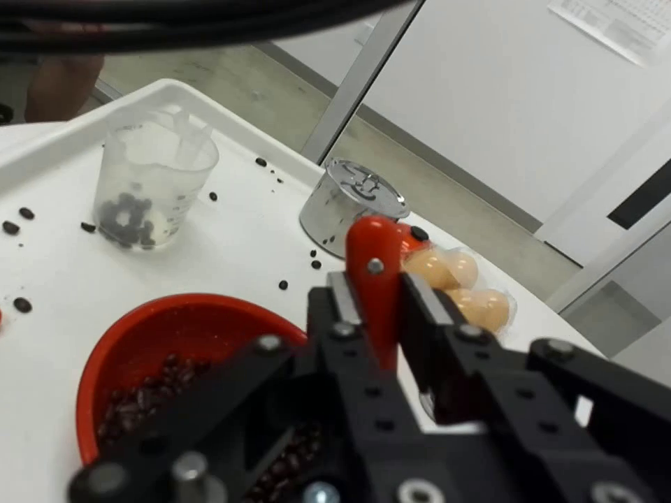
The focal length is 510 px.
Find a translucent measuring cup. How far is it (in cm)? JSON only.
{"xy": [156, 185], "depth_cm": 34.9}
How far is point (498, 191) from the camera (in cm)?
293.1
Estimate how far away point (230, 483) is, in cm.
10.1
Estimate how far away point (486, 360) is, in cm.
11.7
